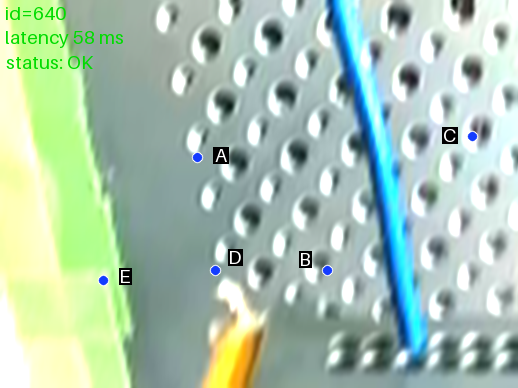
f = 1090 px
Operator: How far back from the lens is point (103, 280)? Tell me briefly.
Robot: 370 millimetres from the camera.
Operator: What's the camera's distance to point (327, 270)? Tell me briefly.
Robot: 356 millimetres from the camera.
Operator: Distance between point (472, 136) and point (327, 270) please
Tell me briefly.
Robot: Somewhere around 65 millimetres.
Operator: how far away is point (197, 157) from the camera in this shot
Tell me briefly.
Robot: About 347 millimetres.
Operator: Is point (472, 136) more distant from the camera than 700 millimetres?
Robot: no
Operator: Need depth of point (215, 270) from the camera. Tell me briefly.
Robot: 361 millimetres, roughly.
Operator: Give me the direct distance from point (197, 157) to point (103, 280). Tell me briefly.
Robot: About 55 millimetres apart.
